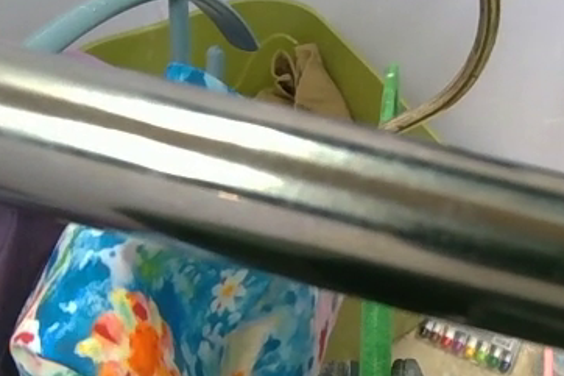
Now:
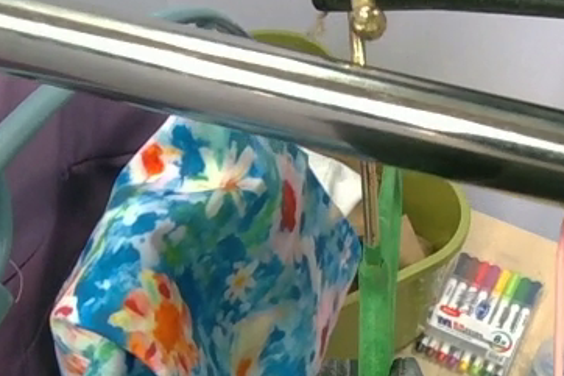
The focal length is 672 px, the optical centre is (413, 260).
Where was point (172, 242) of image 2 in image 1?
[148, 254]
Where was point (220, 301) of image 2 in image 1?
[206, 314]
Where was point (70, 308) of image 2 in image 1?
[31, 334]
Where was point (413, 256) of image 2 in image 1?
hidden
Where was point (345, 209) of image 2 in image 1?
hidden
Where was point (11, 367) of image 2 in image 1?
out of view
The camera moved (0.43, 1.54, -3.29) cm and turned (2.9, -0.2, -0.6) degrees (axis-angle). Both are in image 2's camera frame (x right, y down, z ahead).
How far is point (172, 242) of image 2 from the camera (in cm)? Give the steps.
In image 1: (148, 254)
Lens distortion: small
Without the rotation = (148, 254) rotated by (-2.9, 0.2, 0.6) degrees = (150, 285)
Disparity in y = 285 - 242 = 43 px
Pixels from centre = 285 - 260 = 25 px
Depth = (focal length * move down - pixels from centre * move ahead) / disparity = (672 * 1.54 - 25 * (-3.29)) / 43 = (1034.88 - (-82.25)) / 43 = 1117.13 / 43 = 26.0 cm
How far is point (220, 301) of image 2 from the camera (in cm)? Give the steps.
In image 1: (206, 314)
Lens distortion: small
Without the rotation = (206, 314) rotated by (-2.9, 0.2, 0.6) degrees = (207, 346)
Disparity in y = 346 - 301 = 45 px
Pixels from centre = 346 - 260 = 86 px
Depth = (focal length * move down - pixels from centre * move ahead) / disparity = (672 * 1.54 - 86 * (-3.29)) / 45 = (1034.88 - (-282.94)) / 45 = 1317.82 / 45 = 29.3 cm
